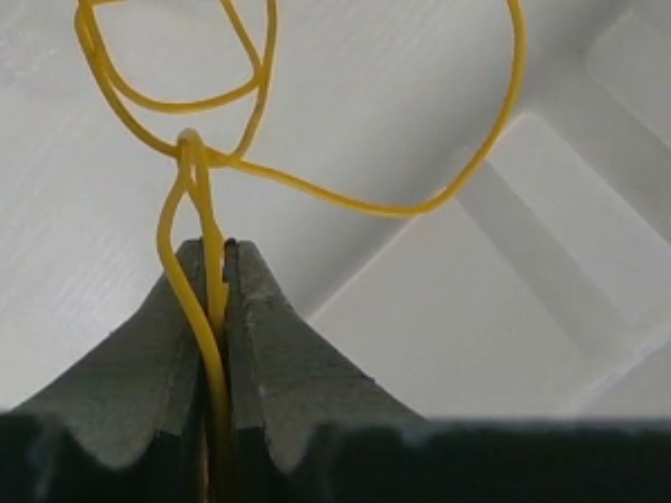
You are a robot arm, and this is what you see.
Of pixel (232, 214) and pixel (292, 396), the shallower in depth is pixel (292, 396).
The picture puts pixel (620, 311) at a depth of 23.3 cm.
Measured in 3D, the distance from pixel (232, 214) to pixel (647, 335) is 11.0 cm.
The additional distance from the camera to pixel (230, 200), beyond pixel (164, 93), is 4.0 cm.
Looking through the camera, pixel (164, 144) is about 20.7 cm away.
